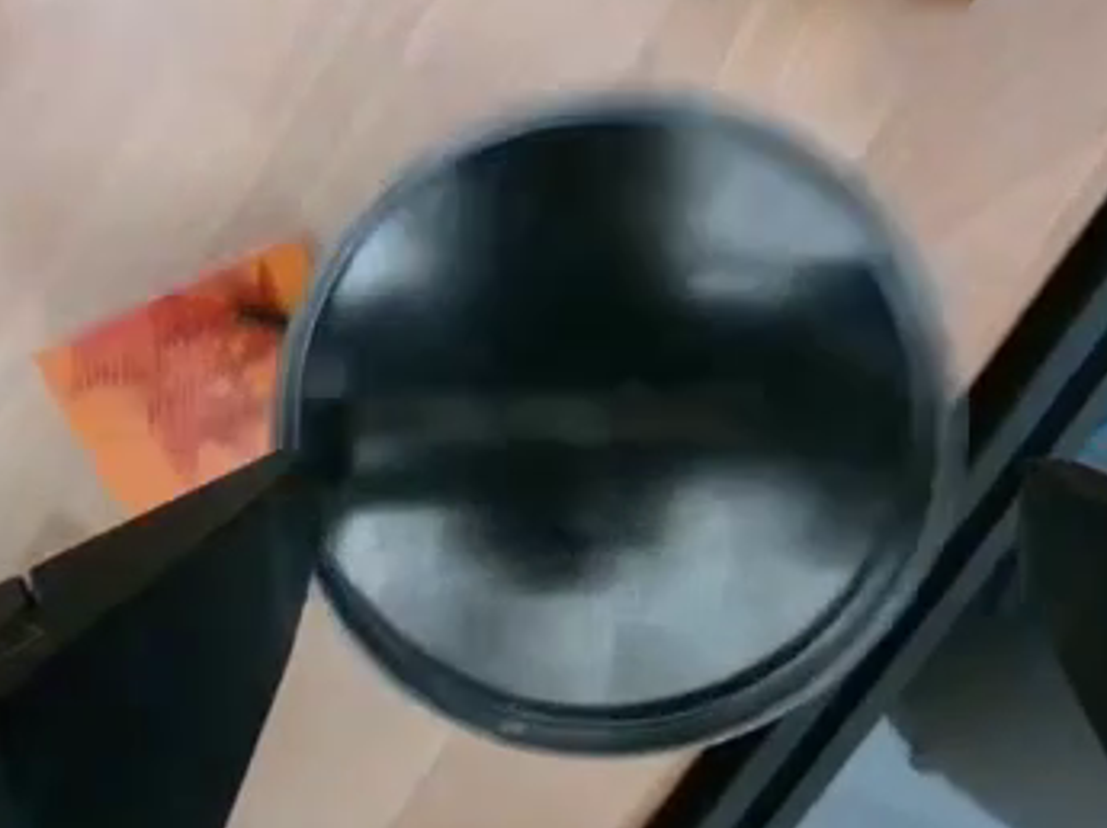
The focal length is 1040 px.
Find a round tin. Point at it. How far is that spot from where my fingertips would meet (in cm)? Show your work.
Where the fingertips would meet: pixel (664, 499), depth ≈ 11.0 cm
Round tin: pixel (617, 470), depth ≈ 12.1 cm
Forward = object depth - fingertip depth = 12.1 - 11.0 = 1.1 cm
Right of the fingertips ≈ -0.4 cm
Down from the fingertips ≈ -0.1 cm
Distance = sqrt(forward^2 + right^2 + down^2) = sqrt(1.1^2 + (-0.4)^2 + (-0.1)^2) = 1.2 cm
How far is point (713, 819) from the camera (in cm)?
23.3
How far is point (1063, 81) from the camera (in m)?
0.21
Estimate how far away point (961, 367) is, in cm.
22.1
